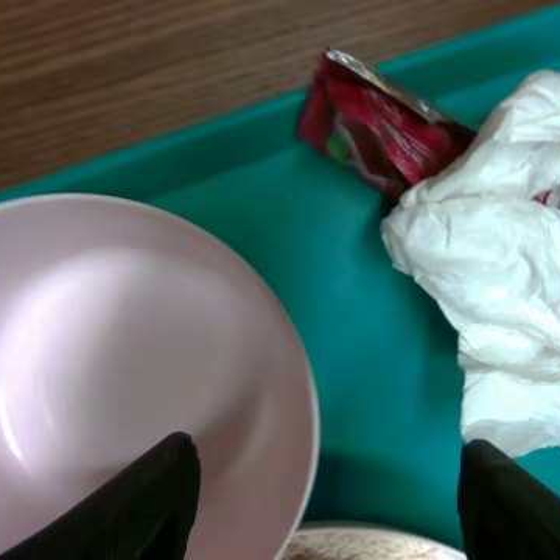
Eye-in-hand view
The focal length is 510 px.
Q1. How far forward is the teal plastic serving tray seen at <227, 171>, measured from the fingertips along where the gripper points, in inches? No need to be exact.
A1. 4 inches

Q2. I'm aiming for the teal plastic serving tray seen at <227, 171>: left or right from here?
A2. Left

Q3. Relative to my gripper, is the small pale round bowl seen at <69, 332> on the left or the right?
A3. Left

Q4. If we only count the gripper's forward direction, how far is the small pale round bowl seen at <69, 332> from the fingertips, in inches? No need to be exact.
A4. 3 inches

